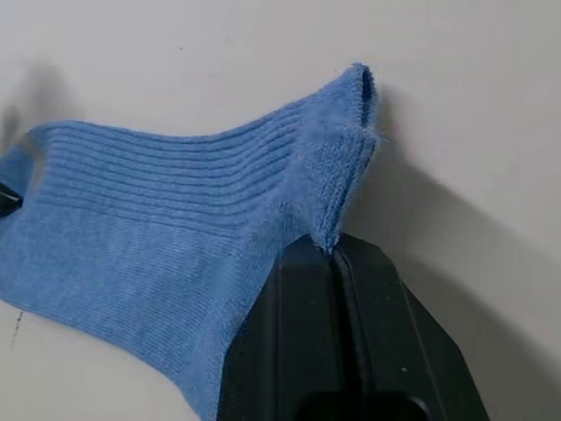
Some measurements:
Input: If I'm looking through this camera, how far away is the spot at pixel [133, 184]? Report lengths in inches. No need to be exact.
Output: 7 in
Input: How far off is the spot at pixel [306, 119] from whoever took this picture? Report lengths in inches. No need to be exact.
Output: 5 in
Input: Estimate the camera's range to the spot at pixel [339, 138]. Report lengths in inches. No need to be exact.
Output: 4 in
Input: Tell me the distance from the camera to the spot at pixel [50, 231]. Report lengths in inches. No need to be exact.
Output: 7 in
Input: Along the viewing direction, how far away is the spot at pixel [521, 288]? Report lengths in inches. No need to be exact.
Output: 4 in
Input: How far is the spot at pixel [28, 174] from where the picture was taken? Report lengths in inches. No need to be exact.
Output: 9 in
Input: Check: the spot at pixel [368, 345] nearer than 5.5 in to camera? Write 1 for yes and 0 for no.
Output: 1
